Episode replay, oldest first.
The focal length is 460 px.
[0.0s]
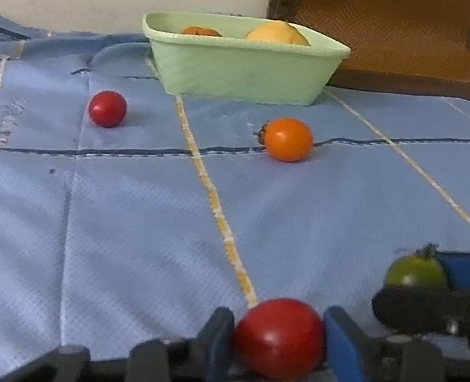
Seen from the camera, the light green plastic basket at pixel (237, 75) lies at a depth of 34.9 centimetres.
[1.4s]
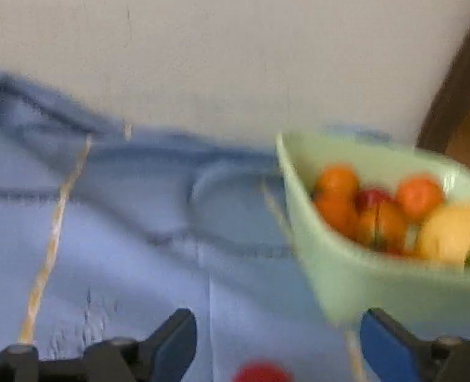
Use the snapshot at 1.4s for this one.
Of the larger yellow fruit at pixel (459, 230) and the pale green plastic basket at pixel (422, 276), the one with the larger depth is the larger yellow fruit.
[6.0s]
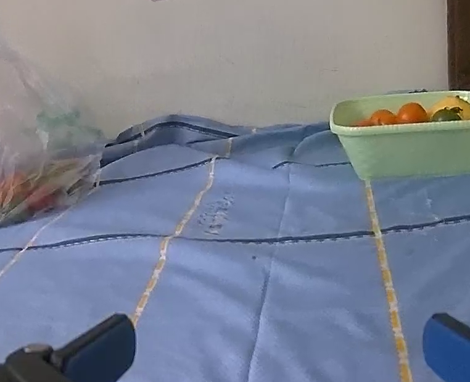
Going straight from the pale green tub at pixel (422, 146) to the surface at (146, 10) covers 36.5 centimetres.
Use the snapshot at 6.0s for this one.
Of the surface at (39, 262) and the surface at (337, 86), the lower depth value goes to the surface at (39, 262).
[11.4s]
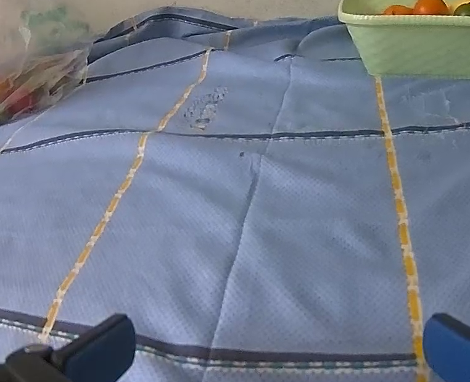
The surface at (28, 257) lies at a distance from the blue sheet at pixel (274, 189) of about 13.7 centimetres.
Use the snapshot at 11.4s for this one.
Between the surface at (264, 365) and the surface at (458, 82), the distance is 26.7 centimetres.
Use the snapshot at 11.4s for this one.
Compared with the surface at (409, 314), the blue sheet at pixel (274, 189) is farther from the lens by 8.0 centimetres.
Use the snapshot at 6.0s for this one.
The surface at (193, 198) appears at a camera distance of 43.1 centimetres.
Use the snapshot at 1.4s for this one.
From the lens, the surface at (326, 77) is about 36.3 centimetres away.
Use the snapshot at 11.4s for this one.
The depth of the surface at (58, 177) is 29.3 centimetres.
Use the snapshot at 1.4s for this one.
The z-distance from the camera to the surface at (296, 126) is 38.5 centimetres.
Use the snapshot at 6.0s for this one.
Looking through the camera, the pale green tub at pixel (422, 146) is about 36.1 centimetres away.
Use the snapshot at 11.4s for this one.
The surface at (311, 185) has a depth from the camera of 23.3 centimetres.
